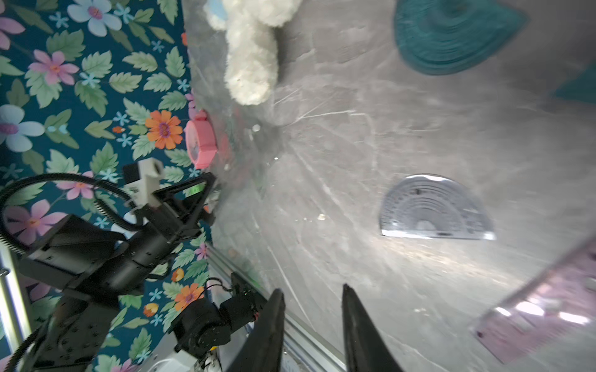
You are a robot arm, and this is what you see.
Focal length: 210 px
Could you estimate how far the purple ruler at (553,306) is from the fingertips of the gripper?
0.183 m
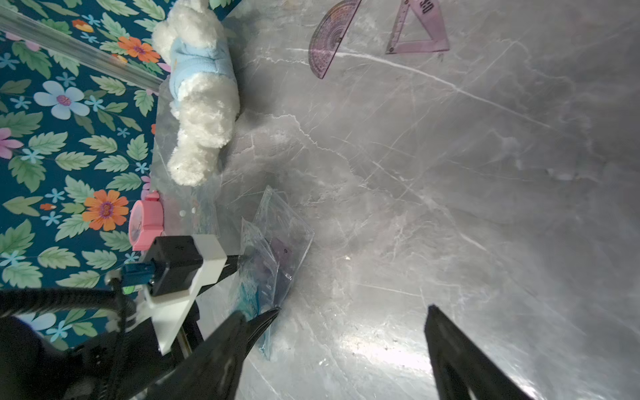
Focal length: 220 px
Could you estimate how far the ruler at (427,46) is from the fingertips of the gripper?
0.249 m
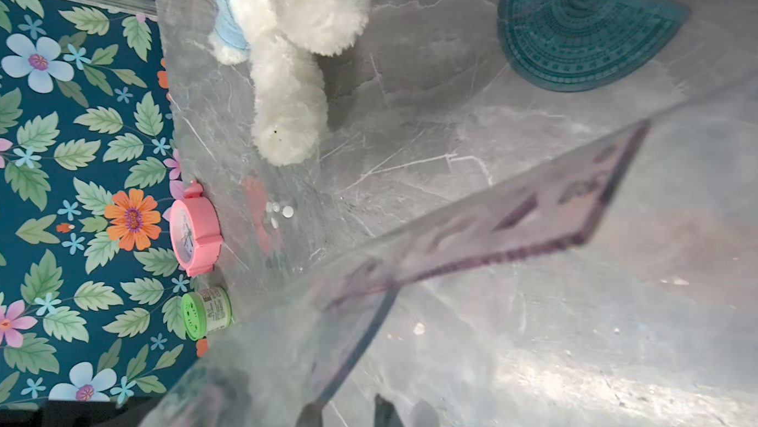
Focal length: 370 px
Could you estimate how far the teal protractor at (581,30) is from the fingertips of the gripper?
0.234 m
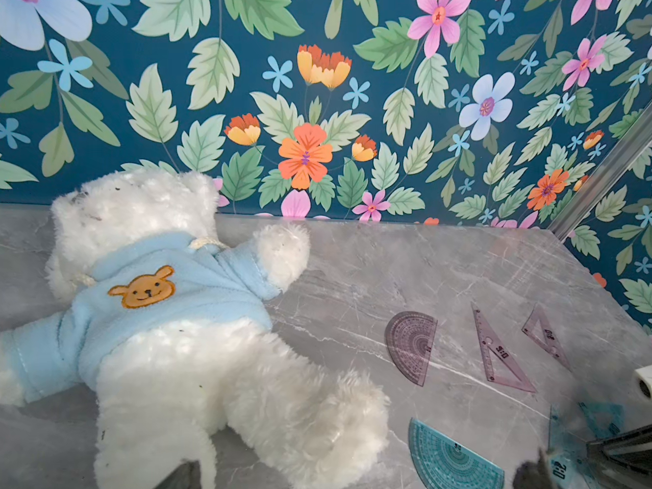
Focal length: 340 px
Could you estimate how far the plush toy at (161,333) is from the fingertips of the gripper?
0.180 m
